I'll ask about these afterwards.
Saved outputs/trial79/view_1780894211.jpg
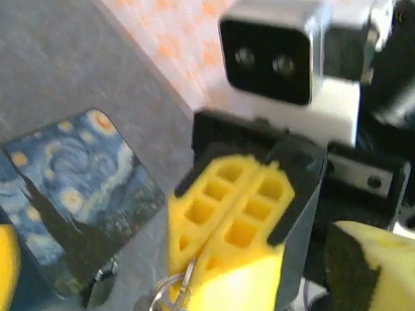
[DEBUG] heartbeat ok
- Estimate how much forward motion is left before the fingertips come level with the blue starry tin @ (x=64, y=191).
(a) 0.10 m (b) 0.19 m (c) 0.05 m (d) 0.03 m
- b
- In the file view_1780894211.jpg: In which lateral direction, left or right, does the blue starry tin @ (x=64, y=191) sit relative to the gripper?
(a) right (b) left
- b
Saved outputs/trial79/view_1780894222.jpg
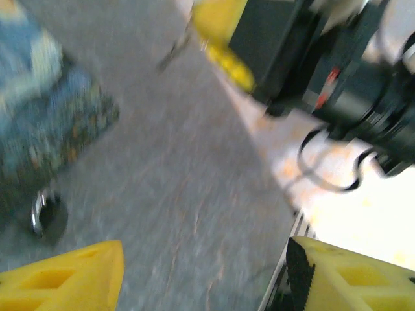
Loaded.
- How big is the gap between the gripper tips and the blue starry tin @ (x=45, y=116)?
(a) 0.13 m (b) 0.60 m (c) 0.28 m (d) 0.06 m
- a
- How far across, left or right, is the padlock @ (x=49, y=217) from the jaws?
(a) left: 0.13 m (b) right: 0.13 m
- a
